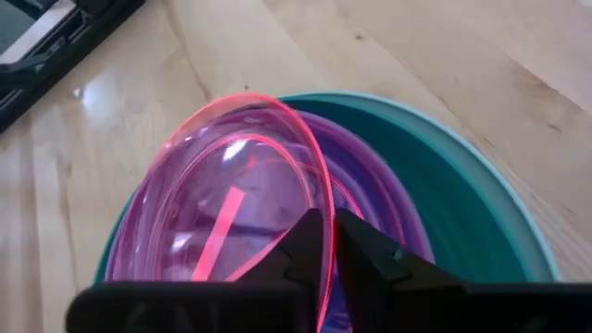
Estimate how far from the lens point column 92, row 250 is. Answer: about 10.7 in
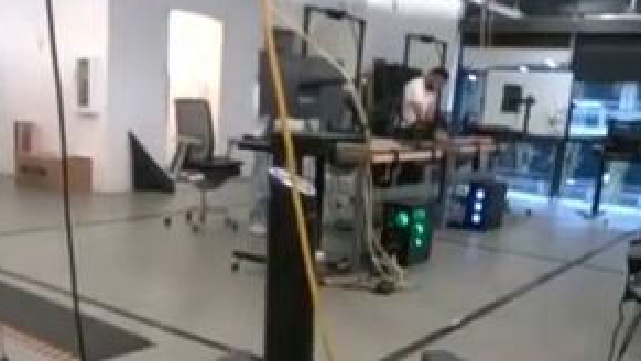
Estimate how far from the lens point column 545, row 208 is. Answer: about 256.3 in
